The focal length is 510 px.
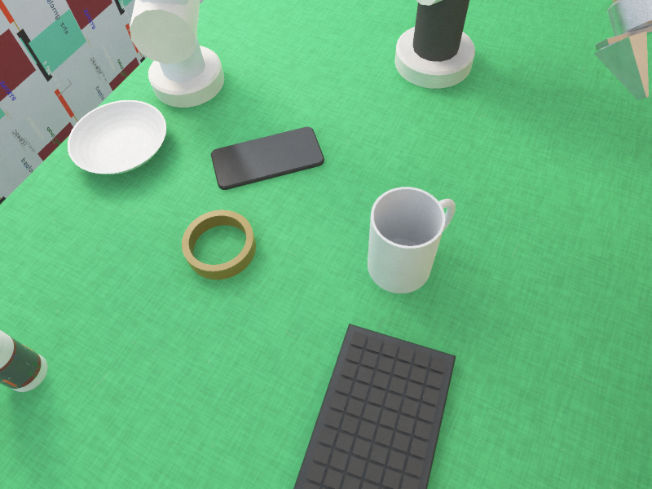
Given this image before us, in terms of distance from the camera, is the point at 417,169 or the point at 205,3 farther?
the point at 205,3

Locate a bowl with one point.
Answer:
[116, 137]

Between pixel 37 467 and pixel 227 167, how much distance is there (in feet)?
1.448

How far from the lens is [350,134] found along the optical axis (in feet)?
2.575

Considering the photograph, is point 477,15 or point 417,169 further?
point 477,15

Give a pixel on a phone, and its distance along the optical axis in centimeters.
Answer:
[266,158], 75.6 centimeters

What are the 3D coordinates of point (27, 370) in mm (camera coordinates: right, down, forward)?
(-338, 142, 574)

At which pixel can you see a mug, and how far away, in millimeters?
(407, 227), 656 millimeters

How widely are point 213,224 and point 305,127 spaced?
213 mm

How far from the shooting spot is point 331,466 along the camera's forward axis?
1.741 feet

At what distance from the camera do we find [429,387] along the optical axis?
0.569 metres

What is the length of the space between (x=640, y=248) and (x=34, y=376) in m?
0.767

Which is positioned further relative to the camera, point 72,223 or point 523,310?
point 72,223

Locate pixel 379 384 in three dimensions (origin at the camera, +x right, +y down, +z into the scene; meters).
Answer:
(0.060, 0.157, 0.570)

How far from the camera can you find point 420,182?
733 mm

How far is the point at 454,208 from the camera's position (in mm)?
615

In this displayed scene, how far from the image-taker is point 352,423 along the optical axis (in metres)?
0.549

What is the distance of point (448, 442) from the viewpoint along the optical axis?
0.551 meters

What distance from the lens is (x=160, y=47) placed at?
73.6 cm

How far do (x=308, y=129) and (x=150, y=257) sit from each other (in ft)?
0.990
